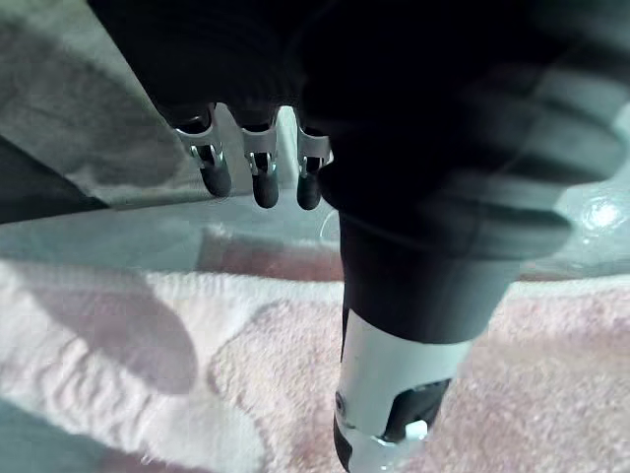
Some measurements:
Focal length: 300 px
Input: Which sits in front relative to the camera, pixel x=549, y=106 or pixel x=409, y=359?
Output: pixel x=549, y=106
Input: Estimate the camera's range to pixel x=148, y=29. Measure in inches.
Output: roughly 2.6 inches
Input: Pixel x=206, y=101 is how far from the camera? Measure in inches.
Output: roughly 3.4 inches
Input: Please give distance of pixel x=409, y=359 from pixel x=246, y=46. Measure in inches.
Output: roughly 3.2 inches
Input: dist pixel x=549, y=106 to pixel x=423, y=365? Measure in inches.
Output: roughly 2.3 inches
